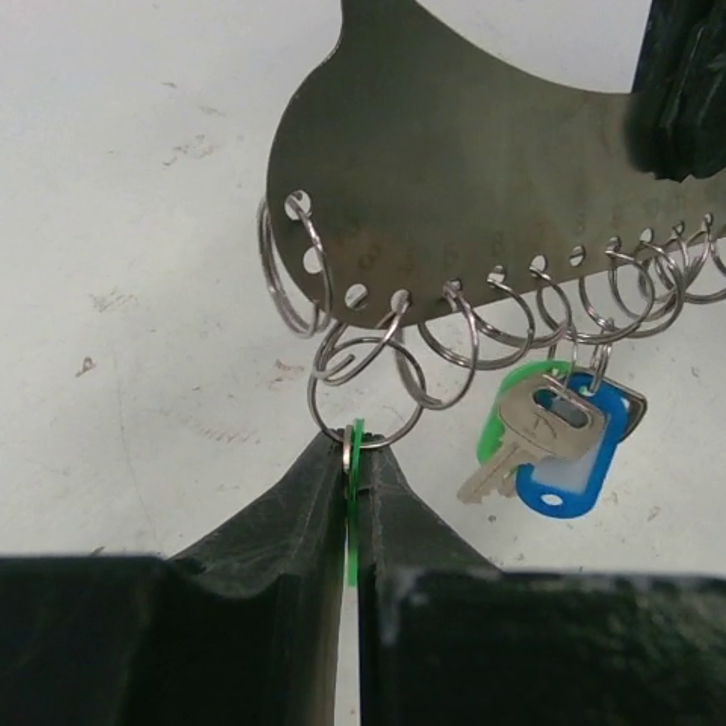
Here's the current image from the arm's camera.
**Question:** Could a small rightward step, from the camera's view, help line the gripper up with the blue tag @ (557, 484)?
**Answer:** Yes

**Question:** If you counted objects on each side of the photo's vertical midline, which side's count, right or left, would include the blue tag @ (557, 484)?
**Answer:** Right

